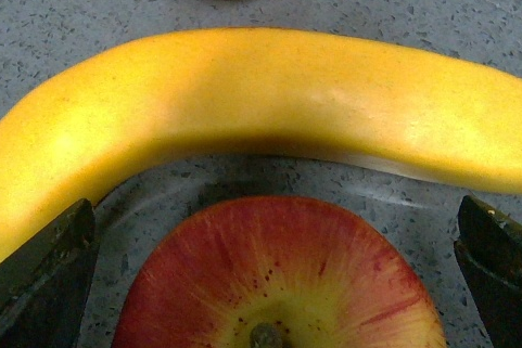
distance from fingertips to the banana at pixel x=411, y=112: 1.7 inches
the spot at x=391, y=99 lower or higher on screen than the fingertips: higher
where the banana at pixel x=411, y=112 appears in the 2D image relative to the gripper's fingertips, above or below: above
